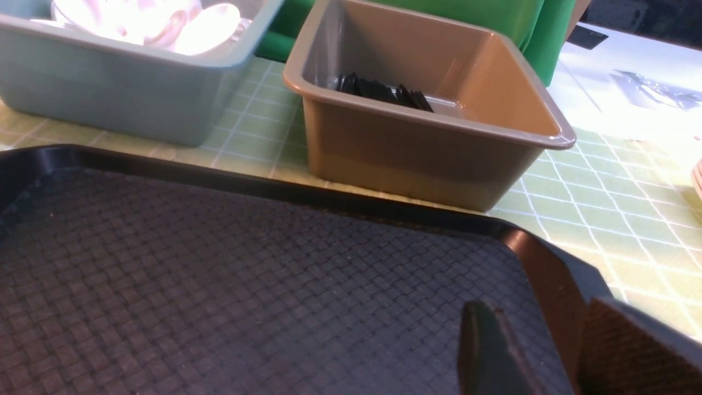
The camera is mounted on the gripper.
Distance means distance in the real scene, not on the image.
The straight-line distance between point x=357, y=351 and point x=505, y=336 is 8 inches.
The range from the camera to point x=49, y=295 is 11 inches.
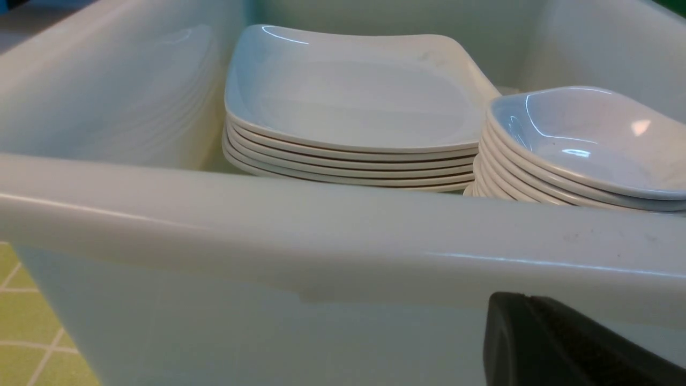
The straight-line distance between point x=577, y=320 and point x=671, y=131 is 11 inches.
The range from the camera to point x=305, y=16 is 21 inches.
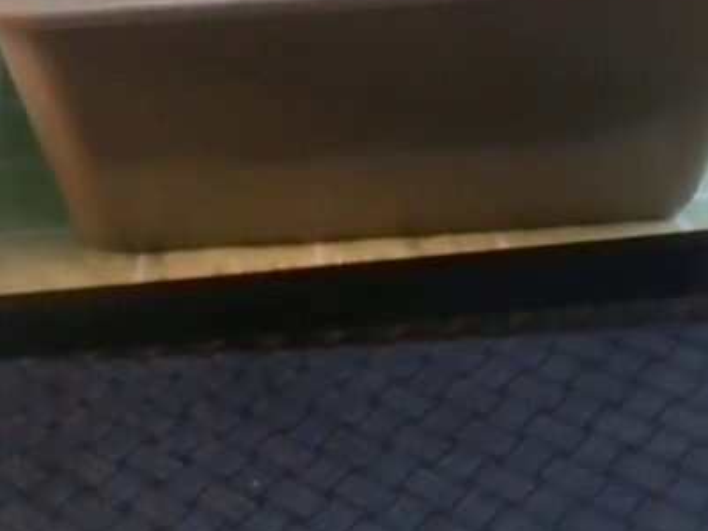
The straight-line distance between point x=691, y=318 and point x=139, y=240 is 6 inches.
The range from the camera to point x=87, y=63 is 15 inches.
